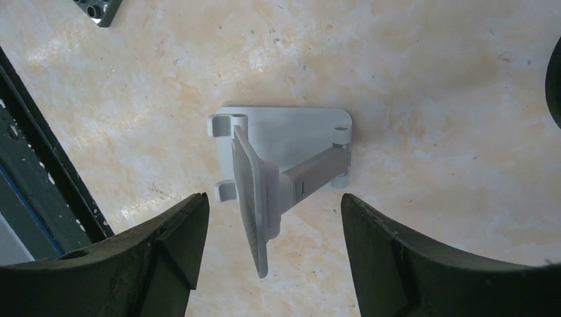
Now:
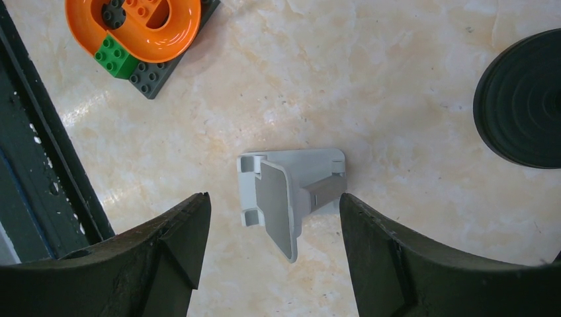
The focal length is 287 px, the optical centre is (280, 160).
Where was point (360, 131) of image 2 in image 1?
[377, 88]
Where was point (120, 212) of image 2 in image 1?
[88, 164]
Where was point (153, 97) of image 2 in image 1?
[107, 24]
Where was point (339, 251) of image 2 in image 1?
[334, 230]
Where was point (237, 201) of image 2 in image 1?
[217, 164]
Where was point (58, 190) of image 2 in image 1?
[17, 134]
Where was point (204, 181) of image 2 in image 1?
[178, 137]
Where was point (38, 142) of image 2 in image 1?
out of view
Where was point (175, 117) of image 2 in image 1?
[138, 53]
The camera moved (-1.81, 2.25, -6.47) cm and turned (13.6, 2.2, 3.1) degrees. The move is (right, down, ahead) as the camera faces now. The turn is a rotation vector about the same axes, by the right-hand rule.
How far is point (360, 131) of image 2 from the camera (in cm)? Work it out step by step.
Same point in image 1: (377, 88)
Lens distortion: small
With the camera's turn undone = (377, 88) rotated by (-13.6, -2.2, -3.1) degrees = (360, 153)
Disparity in y = 153 − 131 = 22 px
Pixels from centre = 153 − 160 = -7 px
Depth = (focal length × move down − pixels from centre × move ahead) ÷ disparity = (287 × 2.25 − (-7) × (-6.47)) ÷ 22 = (645.75 − 45.29) ÷ 22 = 600.46 ÷ 22 = 27.3 cm
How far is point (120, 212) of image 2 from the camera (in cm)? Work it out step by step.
Same point in image 1: (88, 164)
Lens distortion: small
With the camera's turn undone = (88, 164) rotated by (-13.6, -2.2, -3.1) degrees = (66, 246)
Disparity in x = 66 − 120 = -54 px
Pixels from centre = 66 − 280 = -214 px
Depth = (focal length × move right − pixels from centre × move ahead) ÷ disparity = (287 × (-1.81) − (-214) × (-6.47)) ÷ (-54) = (-519.47 − 1384.58) ÷ (-54) = -1904.05 ÷ (-54) = 35.3 cm
